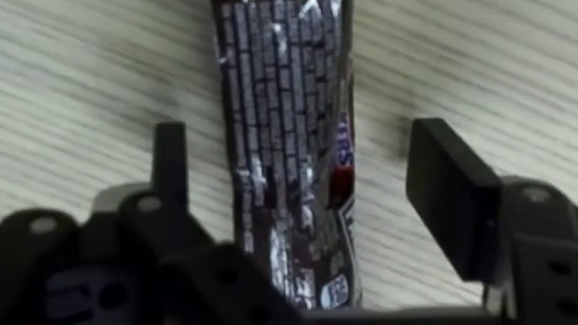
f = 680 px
1. Say the depth of the spot at (91, 59).
A) 6.4 inches B) 4.3 inches
A
2. Tell me the distance between the spot at (91, 59) and the spot at (379, 209).
A) 3.4 inches B) 6.6 inches
A
3. How much is the distance from the spot at (23, 284) to the spot at (28, 244)?
0.4 inches
4. Camera distance of the spot at (28, 244)?
A) 15.1 inches B) 7.9 inches C) 4.2 inches
C
5. Roughly how far is the spot at (265, 39) from the spot at (168, 74) in the actual scene?
A) 0.5 inches B) 0.9 inches C) 1.5 inches
C
6. Say the depth of the spot at (23, 284).
A) 3.8 inches B) 2.0 inches
A
